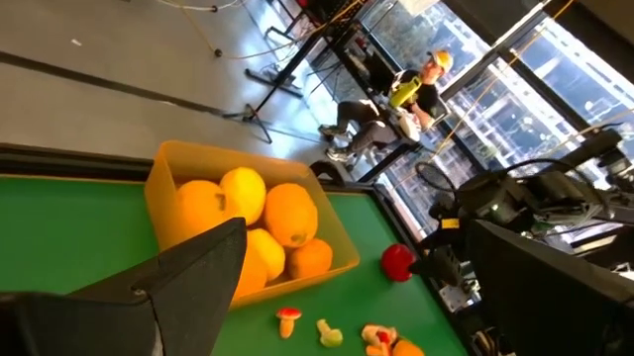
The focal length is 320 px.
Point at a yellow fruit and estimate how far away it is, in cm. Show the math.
Location: (243, 186)
Opposite edges: (233, 169), (260, 214)
Size in the image = sqrt((260 - 233)^2 + (214 - 169)^2) = 52 px
Actual size: about 6.7 cm
Depth = focal length * actual size / size in the image = 320 * 6.7 / 52 = 41.2 cm
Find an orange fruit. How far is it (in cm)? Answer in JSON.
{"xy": [208, 209], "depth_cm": 32.7}
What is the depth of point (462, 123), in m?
3.040
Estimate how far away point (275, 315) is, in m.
0.381
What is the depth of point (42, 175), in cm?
29.4
